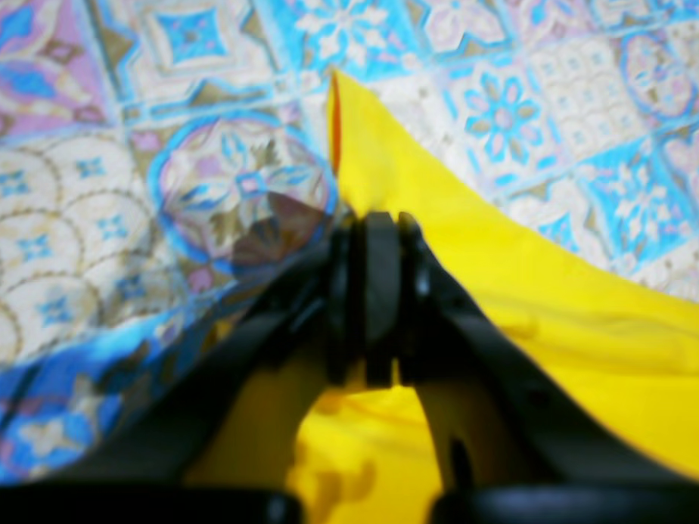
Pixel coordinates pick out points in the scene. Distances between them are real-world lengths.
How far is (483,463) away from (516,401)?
1.5 cm

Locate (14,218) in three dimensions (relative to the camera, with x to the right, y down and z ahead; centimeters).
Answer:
(-14.3, -1.8, 18.4)

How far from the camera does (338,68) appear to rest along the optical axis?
0.814 ft

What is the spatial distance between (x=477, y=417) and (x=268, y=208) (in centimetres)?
16.7

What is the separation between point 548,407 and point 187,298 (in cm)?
17.1

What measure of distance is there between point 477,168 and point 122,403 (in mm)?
228

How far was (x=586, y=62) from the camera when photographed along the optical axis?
1.030 ft

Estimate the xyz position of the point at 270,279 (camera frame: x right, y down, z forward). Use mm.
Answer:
(-39, 9, 207)

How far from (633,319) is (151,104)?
0.298 m

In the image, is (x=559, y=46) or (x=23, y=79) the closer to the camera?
(x=23, y=79)

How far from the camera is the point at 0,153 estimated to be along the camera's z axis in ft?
0.614

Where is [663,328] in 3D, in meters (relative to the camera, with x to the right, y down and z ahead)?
(0.198, 0.042, 0.245)

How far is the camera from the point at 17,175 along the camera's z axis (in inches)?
7.37

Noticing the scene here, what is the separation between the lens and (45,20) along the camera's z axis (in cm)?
20.6

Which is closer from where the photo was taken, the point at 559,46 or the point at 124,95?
the point at 124,95

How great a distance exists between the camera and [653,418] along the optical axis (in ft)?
0.772

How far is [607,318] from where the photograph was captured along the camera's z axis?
237 mm

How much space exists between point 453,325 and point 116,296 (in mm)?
163

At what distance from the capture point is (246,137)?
0.221 meters

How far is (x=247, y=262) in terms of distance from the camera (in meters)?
0.206

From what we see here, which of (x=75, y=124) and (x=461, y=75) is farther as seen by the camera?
(x=461, y=75)
